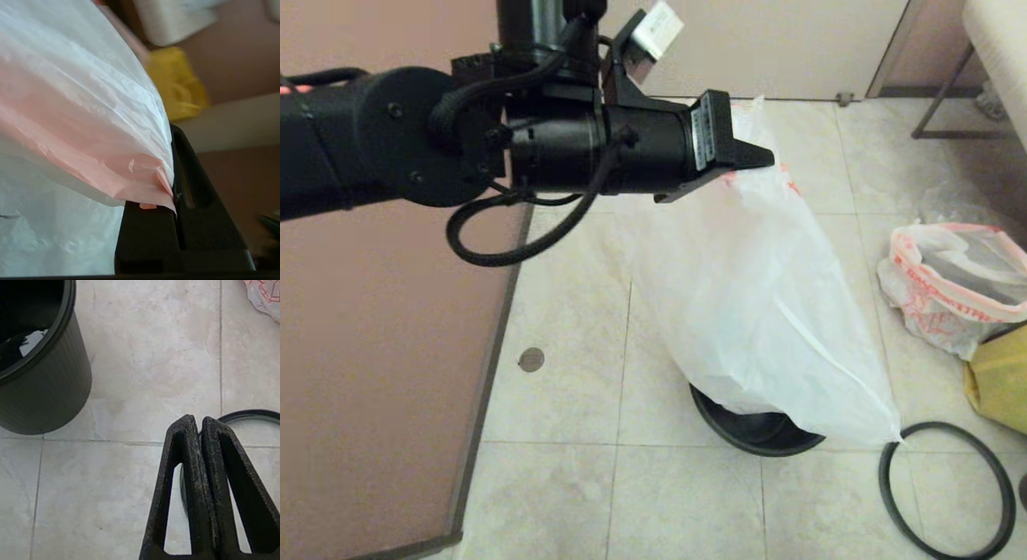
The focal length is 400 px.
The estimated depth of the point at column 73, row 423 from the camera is 692 millimetres.
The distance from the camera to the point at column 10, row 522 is 651 millimetres.
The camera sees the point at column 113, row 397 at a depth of 700 millimetres.
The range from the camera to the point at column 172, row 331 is 724 millimetres.
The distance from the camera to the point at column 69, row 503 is 655 millimetres.
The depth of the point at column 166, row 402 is 692 millimetres.
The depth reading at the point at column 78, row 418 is 693 millimetres.
